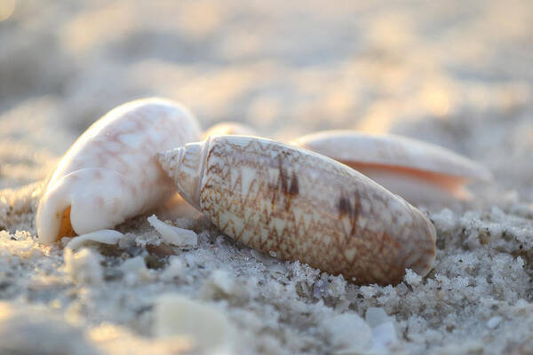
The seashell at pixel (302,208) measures 1.7 cm across.
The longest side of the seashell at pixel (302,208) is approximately 4.7 cm.
